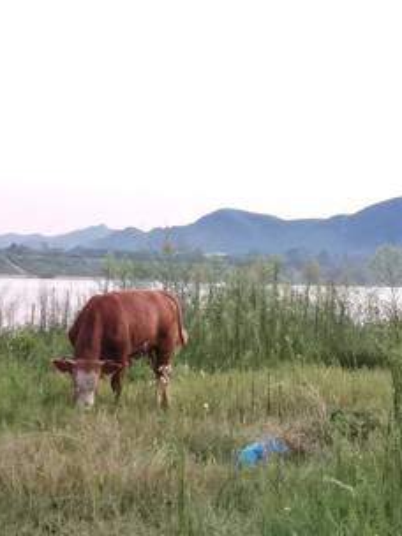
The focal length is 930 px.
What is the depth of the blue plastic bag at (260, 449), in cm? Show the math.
Endpoints: (236, 459), (287, 442)
Physical size ≈ 39.3 cm
Size in the image = √((287 − 236)² + (459 − 442)²) = 54 px
Depth = focal length × physical size / size in the image = 930 × 39.3 / 54 = 676.8 cm
